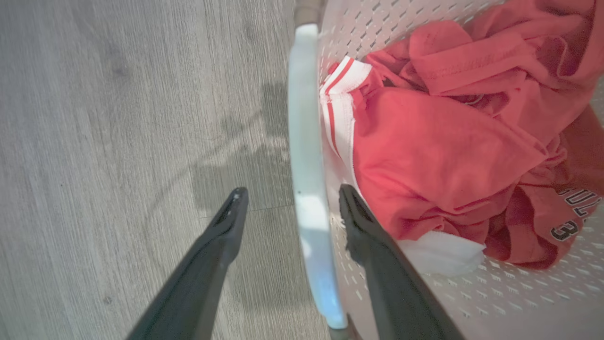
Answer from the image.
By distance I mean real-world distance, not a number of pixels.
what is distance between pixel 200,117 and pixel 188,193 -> 82 mm
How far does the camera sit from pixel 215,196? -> 248 mm
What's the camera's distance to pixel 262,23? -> 237 mm
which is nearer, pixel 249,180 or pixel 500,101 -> pixel 500,101
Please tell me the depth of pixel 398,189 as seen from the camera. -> 185 mm
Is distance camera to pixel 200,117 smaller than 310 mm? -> yes
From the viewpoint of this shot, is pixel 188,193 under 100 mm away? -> no
